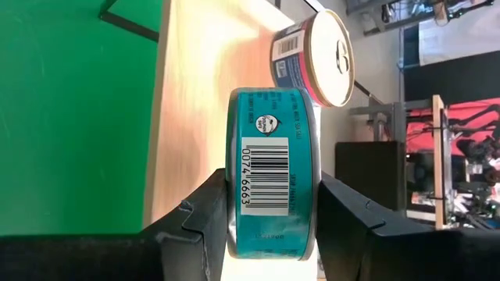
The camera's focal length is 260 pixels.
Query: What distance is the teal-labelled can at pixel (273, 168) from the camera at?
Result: 89 mm.
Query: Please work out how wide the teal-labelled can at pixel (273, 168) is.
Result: 33 mm.
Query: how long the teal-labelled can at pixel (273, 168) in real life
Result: 66 mm.
